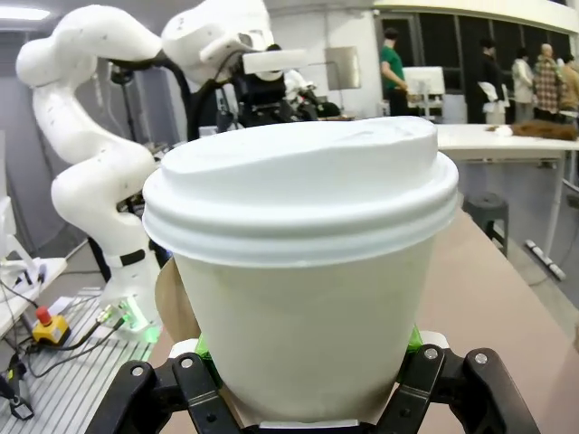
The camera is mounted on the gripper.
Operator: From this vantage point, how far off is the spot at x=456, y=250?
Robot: 0.57 m.
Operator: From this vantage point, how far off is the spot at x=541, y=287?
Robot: 1.50 m.
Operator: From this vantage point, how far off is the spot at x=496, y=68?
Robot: 3.38 m.
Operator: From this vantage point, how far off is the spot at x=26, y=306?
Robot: 0.66 m.
